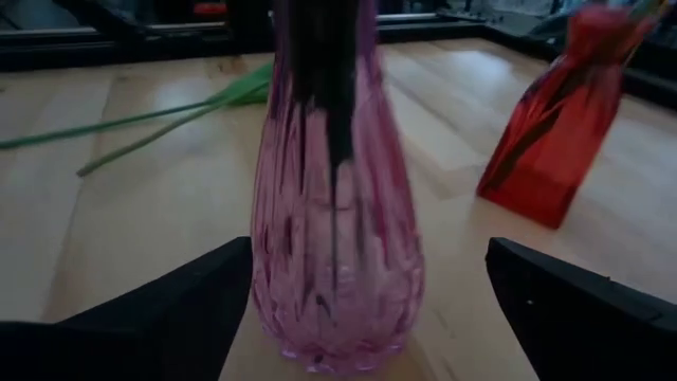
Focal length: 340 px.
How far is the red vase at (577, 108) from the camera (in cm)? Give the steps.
Actual size ≈ 4.4 cm
Edges: (530, 86), (611, 125)
Size in pixels = √((611 − 530)² + (125 − 86)²) = 90 px
Depth = focal length × actual size ÷ size in pixels = 340 × 4.4 ÷ 90 = 16.6 cm
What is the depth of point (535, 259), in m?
0.086
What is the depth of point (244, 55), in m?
0.421
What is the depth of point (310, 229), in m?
0.099
